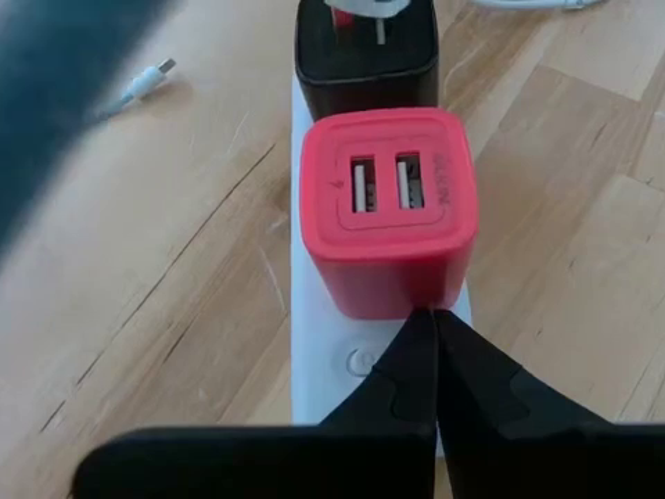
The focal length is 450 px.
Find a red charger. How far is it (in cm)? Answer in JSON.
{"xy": [389, 191], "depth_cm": 8.8}
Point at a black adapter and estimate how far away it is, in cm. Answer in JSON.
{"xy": [365, 61], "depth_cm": 10.5}
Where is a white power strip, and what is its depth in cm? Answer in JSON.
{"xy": [337, 344], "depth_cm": 12.0}
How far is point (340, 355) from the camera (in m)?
0.118
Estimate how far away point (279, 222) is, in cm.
17.1
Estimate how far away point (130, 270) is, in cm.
16.9
